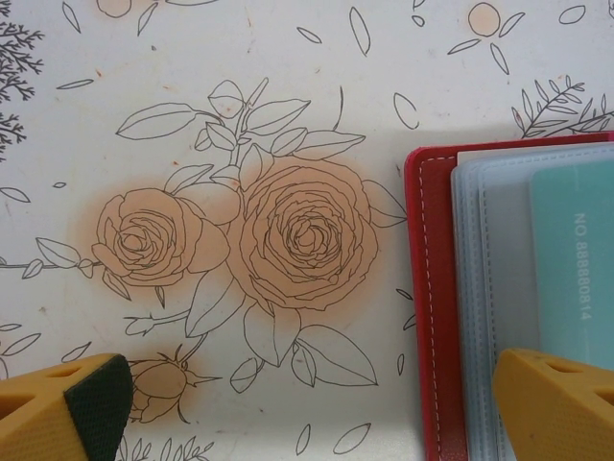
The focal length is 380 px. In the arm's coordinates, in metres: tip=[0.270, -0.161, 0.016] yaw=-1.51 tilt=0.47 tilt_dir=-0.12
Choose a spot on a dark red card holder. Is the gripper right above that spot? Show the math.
Dark red card holder: at (429, 165)
Spot straight below the gripper: (307, 359)
Gap right in the image ~ 0.030 m
Gap up in the image ~ 0.051 m
Image right, in the arm's axes = (cos(yaw), sin(yaw)) = (cos(-1.51), sin(-1.51)) = (0.061, -0.998)
Image up, in the arm's axes = (-sin(yaw), cos(yaw)) = (0.998, 0.061)
Move = gap right * image right + gap up * image up = 0.030 * (0.061, -0.998) + 0.051 * (0.998, 0.061) = (0.053, -0.027) m
Goal = tip + move = (0.270, -0.161) + (0.053, -0.027) = (0.323, -0.188) m
Distance to move = sqrt(0.053**2 + (-0.027)**2) = 0.059 m
Lined up (within 0.02 m)? 0.059 >= 0.02, so no
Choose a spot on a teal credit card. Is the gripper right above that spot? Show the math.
Teal credit card: at (572, 197)
Spot straight below the gripper: (307, 359)
Gap right in the image ~ 0.066 m
Gap up in the image ~ 0.042 m
Image right, in the arm's axes = (cos(yaw), sin(yaw)) = (cos(-1.51), sin(-1.51)) = (0.061, -0.998)
Image up, in the arm's axes = (-sin(yaw), cos(yaw)) = (0.998, 0.061)
Move = gap right * image right + gap up * image up = 0.066 * (0.061, -0.998) + 0.042 * (0.998, 0.061) = (0.046, -0.063) m
Goal = tip + move = (0.270, -0.161) + (0.046, -0.063) = (0.316, -0.224) m
Distance to move = sqrt(0.046**2 + (-0.063)**2) = 0.078 m
Lined up (within 0.02 m)? 0.078 >= 0.02, so no
